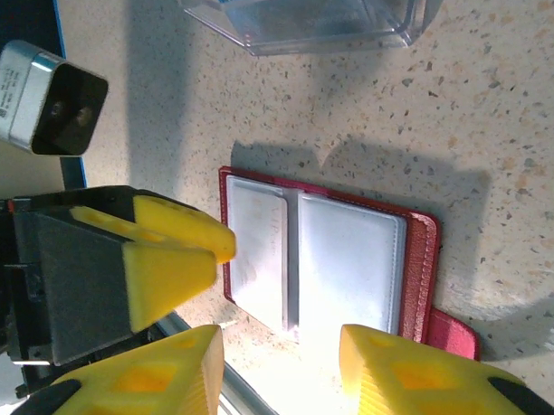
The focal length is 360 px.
Q1. Quick one: depth of the spot at pixel x=114, y=278? Answer in a sentence.
A1. The range from the camera to the spot at pixel x=114, y=278 is 12.9 centimeters.

Q2. For this image, is the spot at pixel x=358, y=275 less than 24 centimeters away from the camera?
A2. yep

Q3. Which sits further from the lens, the spot at pixel x=310, y=369 or the spot at pixel x=315, y=149? Answer in a sentence.
A3. Between the spot at pixel x=315, y=149 and the spot at pixel x=310, y=369, the one lying at greater depth is the spot at pixel x=310, y=369.

Q4. Range to the spot at pixel x=243, y=16? Answer in a sentence.
A4. Along the camera's viewing axis, the spot at pixel x=243, y=16 is 16.2 centimeters out.

Q5. Less than 8.3 centimeters from the camera: is that where the spot at pixel x=332, y=181 is?
A5. nope

Q6. depth of the spot at pixel x=99, y=194
Answer in a sentence.
A6. The scene depth at the spot at pixel x=99, y=194 is 19.4 centimeters.

